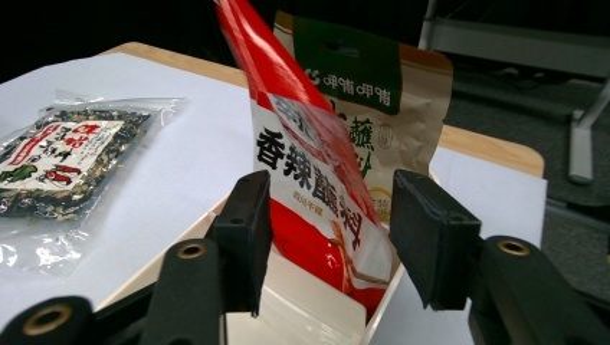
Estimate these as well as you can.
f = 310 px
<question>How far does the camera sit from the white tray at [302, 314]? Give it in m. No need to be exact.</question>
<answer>0.22 meters</answer>
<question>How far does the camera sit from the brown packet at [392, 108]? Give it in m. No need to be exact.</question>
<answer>0.18 meters</answer>
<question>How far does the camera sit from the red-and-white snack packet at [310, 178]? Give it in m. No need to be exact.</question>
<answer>0.19 meters</answer>
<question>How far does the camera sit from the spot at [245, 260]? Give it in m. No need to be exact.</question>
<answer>0.07 meters</answer>
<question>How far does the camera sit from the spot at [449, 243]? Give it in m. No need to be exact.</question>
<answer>0.07 meters</answer>
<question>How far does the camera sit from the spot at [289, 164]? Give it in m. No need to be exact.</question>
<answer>0.21 meters</answer>
